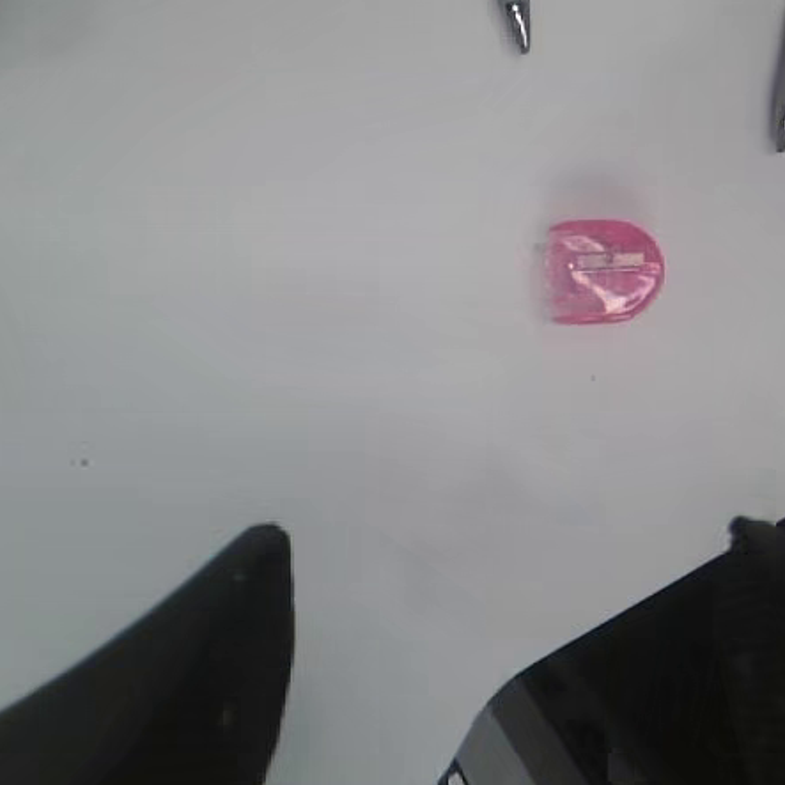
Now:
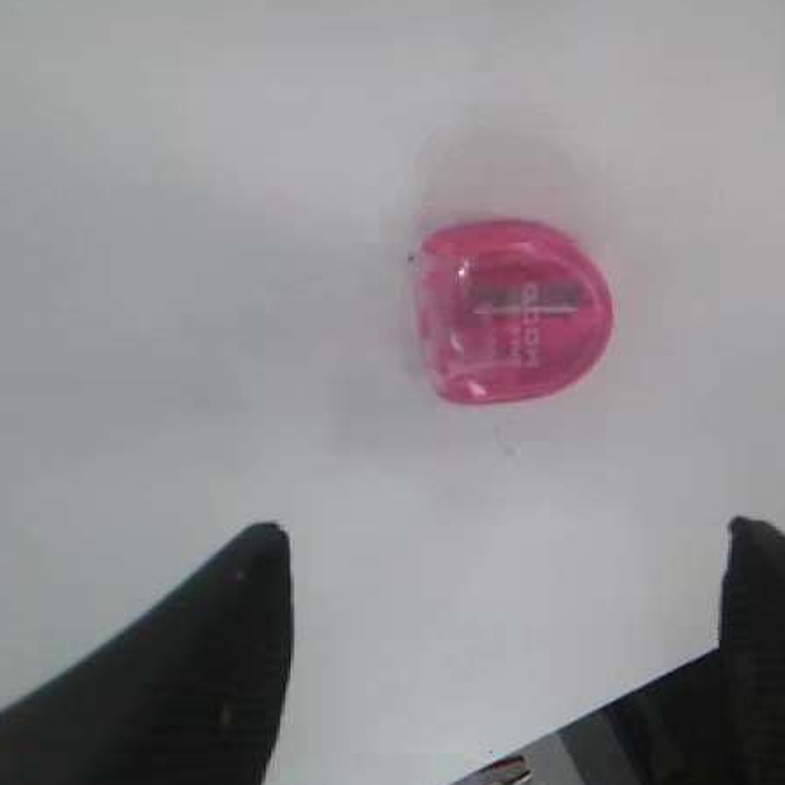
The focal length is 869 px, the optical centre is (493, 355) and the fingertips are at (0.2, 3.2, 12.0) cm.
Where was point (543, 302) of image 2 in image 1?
[621, 262]
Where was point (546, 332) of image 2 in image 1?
[625, 280]
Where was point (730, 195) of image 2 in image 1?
[725, 217]
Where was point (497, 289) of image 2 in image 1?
[592, 254]
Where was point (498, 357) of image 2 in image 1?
[595, 295]
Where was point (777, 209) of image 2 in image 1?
[753, 226]
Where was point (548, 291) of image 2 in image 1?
[624, 255]
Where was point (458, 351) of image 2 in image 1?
[568, 293]
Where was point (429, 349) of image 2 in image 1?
[549, 296]
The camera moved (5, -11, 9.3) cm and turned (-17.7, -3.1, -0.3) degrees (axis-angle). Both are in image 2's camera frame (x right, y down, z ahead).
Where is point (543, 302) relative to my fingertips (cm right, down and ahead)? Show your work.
Same point in image 1: (621, 262)
Lens distortion: small
With the camera's turn undone = (621, 262) rotated by (17.7, 3.1, 0.3) degrees = (685, -30)
Shift in y = -30 - 302 = -332 px
Pixels from centre = -30 - 355 = -385 px
Depth = (focal length * move down - pixels from centre * move ahead) / shift = (869 * (-11) - (-385) * 9.3) / (-332) = (-9559 - (-3580.5)) / (-332) = -5978.5 / (-332) = 18.0 cm
Right of the camera = (x - centre x) * depth / focal length = (543 - 493) * 18.0 / 869 = 1.0 cm
Down from the camera = (y - centre y) * depth / focal length = (302 - 355) * 18.0 / 869 = -1.1 cm
From the fingertips = (right, down, depth) - fingertips = (1.0, -1.1, 18.0) - (0.2, 3.2, 12.0) = (0.8, -4.3, 6.0) cm
Between the fingers? no
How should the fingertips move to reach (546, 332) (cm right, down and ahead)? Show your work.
Same point in image 1: (625, 280)
Lens distortion: small
With the camera's turn undone = (625, 280) rotated by (17.7, 3.1, 0.3) degrees = (688, -9)
Shift in y = -9 - 332 = -341 px
Pixels from centre = -9 - 355 = -364 px
Depth = (focal length * move down - pixels from centre * move ahead) / shift = (869 * (-11) - (-364) * 9.3) / (-341) = (-9559 - (-3385.2)) / (-341) = -6173.8 / (-341) = 18.1 cm
Right of the camera = (x - centre x) * depth / focal length = (546 - 493) * 18.1 / 869 = 1.1 cm
Down from the camera = (y - centre y) * depth / focal length = (332 - 355) * 18.1 / 869 = -0.5 cm
From the fingertips = (right, down, depth) - fingertips = (1.1, -0.5, 18.1) - (0.2, 3.2, 12.0) = (0.9, -3.7, 6.1) cm
Between the fingers? no
